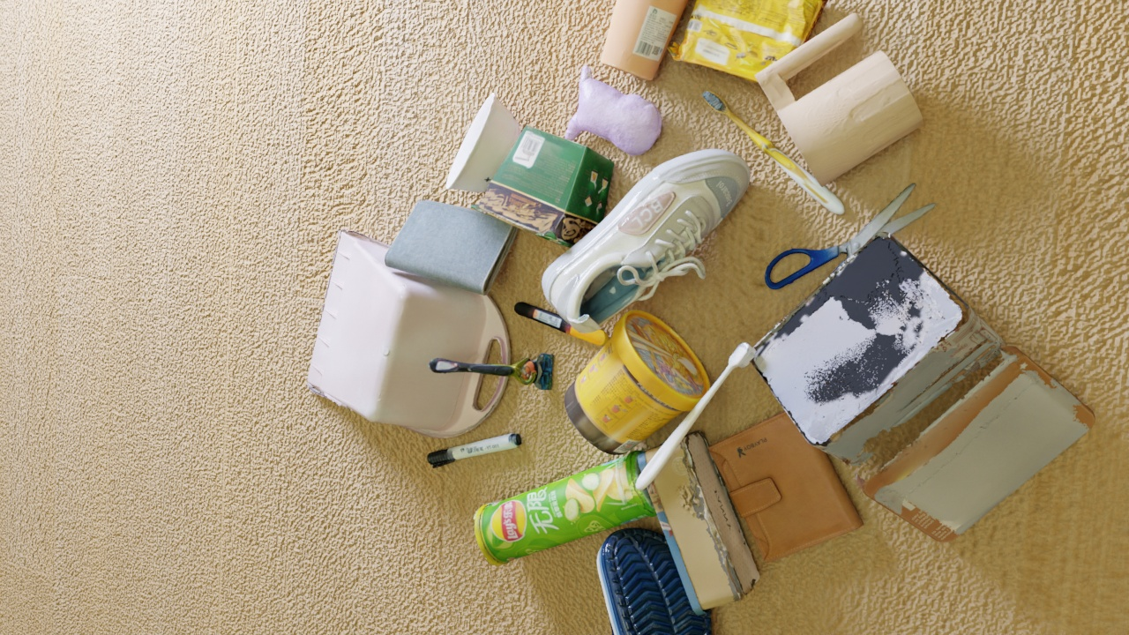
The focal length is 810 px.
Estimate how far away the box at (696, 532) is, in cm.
82.1
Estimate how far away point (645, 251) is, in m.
0.752
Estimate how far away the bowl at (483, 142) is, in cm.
91.3
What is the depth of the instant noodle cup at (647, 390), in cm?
83.8
